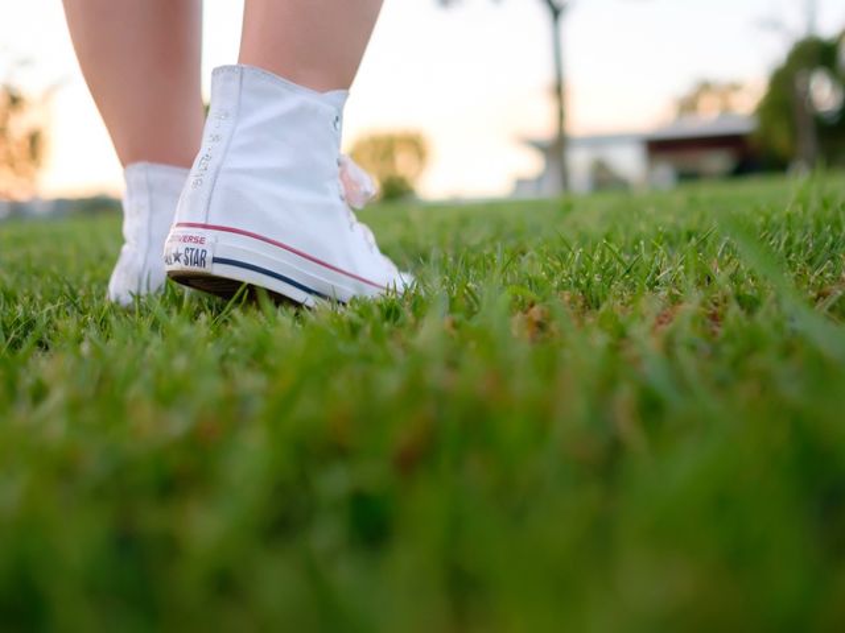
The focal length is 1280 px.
The white rubber sole seen at (256, 265) appears at a camera distance of thirty-seven inches.
